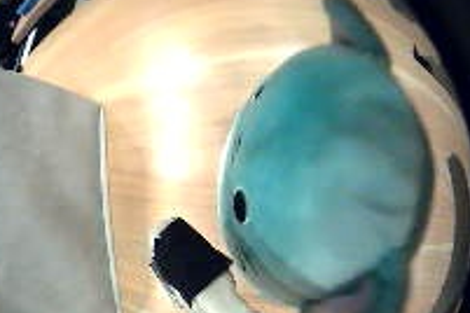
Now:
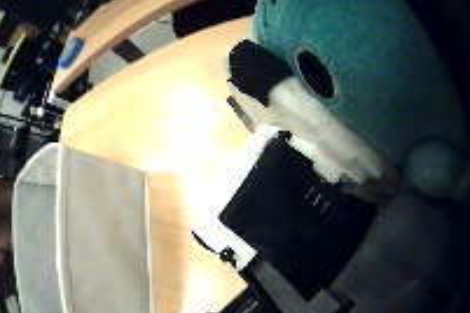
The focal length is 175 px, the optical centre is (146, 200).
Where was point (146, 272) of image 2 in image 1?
[103, 241]
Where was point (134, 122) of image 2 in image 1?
[92, 49]
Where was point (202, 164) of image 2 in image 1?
[179, 82]
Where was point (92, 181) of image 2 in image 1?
[7, 106]
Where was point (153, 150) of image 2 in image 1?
[112, 75]
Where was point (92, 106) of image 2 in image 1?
[51, 46]
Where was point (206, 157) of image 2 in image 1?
[185, 72]
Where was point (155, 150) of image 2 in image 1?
[115, 75]
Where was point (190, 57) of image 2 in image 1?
out of view
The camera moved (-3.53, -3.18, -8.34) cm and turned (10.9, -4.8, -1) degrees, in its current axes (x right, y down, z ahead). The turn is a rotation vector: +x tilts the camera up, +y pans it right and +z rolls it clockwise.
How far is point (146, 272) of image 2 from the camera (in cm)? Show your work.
In image 1: (103, 241)
Lens distortion: small
Without the rotation = (103, 241) rotated by (-10.9, 4.8, 1) degrees = (115, 276)
Shift in x = 115 - 146 = -31 px
Pixels from centre = 115 - 146 = -31 px
Depth = (focal length * move right - pixels from centre * move ahead) / shift = (175 * (-3.53) - (-31) * (-8.34)) / (-31) = (-617.75 - 258.54) / (-31) = -876.29 / (-31) = 28.3 cm
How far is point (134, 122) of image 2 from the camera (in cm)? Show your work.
In image 1: (92, 49)
Lens distortion: too large to triangulate
Depth: about 34.2 cm
